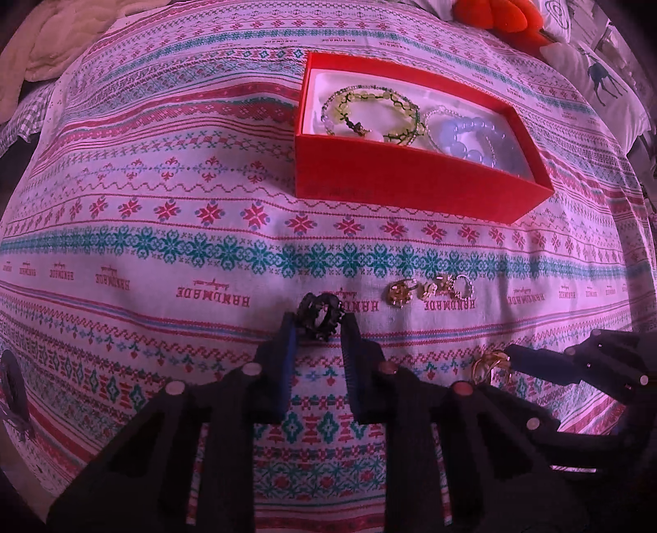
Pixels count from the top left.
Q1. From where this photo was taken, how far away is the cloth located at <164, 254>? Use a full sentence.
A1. The camera is separated from the cloth located at <164, 254> by 12.3cm.

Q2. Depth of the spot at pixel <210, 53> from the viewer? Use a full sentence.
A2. The camera sees the spot at pixel <210, 53> at a depth of 18.3cm.

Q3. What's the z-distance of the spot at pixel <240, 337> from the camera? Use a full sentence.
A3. From where the picture was taken, the spot at pixel <240, 337> is about 11.9cm away.

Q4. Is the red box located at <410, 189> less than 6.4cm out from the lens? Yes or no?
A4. no

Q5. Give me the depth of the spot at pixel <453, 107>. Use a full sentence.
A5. The spot at pixel <453, 107> lies at roughly 14.9cm from the camera.

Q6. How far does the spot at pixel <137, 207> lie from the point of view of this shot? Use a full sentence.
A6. From the lens, the spot at pixel <137, 207> is about 12.6cm away.

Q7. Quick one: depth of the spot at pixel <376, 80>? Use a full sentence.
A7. Measured from the camera, the spot at pixel <376, 80> is 14.4cm away.

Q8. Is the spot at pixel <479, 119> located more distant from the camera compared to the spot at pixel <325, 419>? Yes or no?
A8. yes

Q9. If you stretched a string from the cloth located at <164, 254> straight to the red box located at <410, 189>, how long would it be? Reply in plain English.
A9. Straight-line distance, the cloth located at <164, 254> to the red box located at <410, 189>: 14.7cm.

